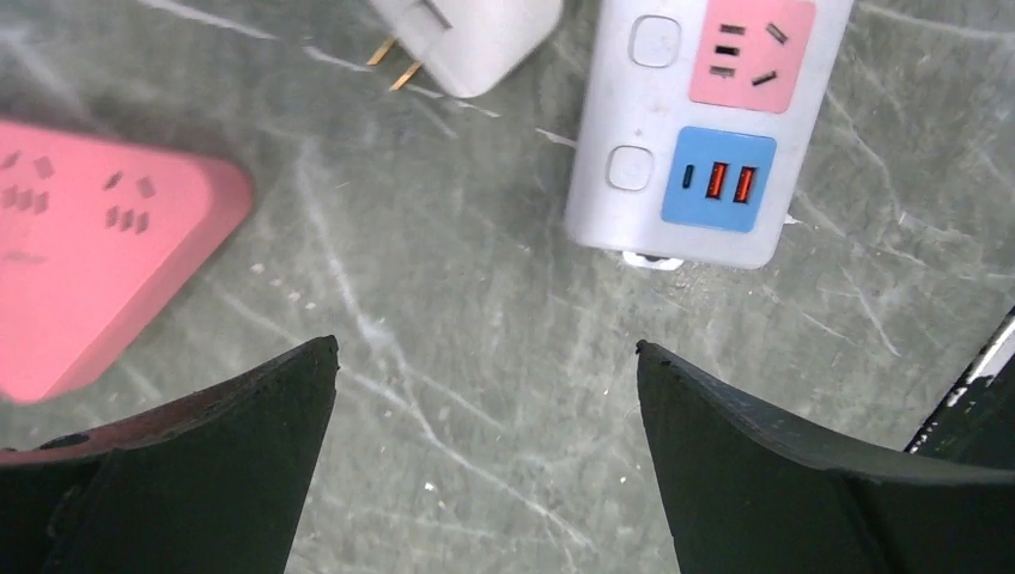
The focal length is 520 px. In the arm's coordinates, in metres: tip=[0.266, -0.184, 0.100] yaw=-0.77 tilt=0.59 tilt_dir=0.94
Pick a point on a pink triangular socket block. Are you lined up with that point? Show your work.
Pink triangular socket block: at (121, 212)
Going straight down, the gripper lands at: (511, 271)
Gap right in the image ≈ -0.152 m
Gap up in the image ≈ 0.029 m
Image right, in the arm's axes = (cos(yaw), sin(yaw)) = (cos(-0.77), sin(-0.77)) = (0.718, -0.696)
Image up, in the arm's axes = (-sin(yaw), cos(yaw)) = (0.696, 0.718)
Move = gap right · image right + gap up · image up = -0.152 · (0.718, -0.696) + 0.029 · (0.696, 0.718) = (-0.089, 0.127) m
Goal = tip + move = (0.266, -0.184) + (-0.089, 0.127) = (0.177, -0.057) m
Length of the move = √((-0.089)² + 0.127²) = 0.155 m
Lined up (within 0.02 m)? 0.155 ≥ 0.02, so no
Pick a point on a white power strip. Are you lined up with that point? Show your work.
White power strip: at (710, 68)
Going straight down, the gripper lands at: (511, 271)
Gap right in the image ≈ 0.068 m
Gap up in the image ≈ 0.082 m
Image right, in the arm's axes = (cos(yaw), sin(yaw)) = (cos(-0.77), sin(-0.77)) = (0.718, -0.696)
Image up, in the arm's axes = (-sin(yaw), cos(yaw)) = (0.696, 0.718)
Move = gap right · image right + gap up · image up = 0.068 · (0.718, -0.696) + 0.082 · (0.696, 0.718) = (0.106, 0.012) m
Goal = tip + move = (0.266, -0.184) + (0.106, 0.012) = (0.372, -0.172) m
Length of the move = √(0.106² + 0.012²) = 0.107 m
Lined up (within 0.02 m)? 0.107 ≥ 0.02, so no
